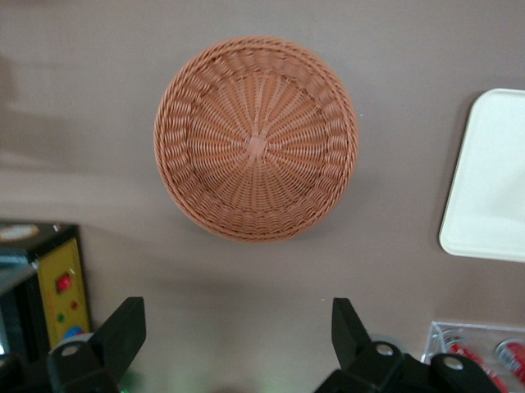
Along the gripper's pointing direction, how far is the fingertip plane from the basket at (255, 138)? 13.8 inches
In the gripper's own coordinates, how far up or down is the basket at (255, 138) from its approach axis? 3.6 inches up
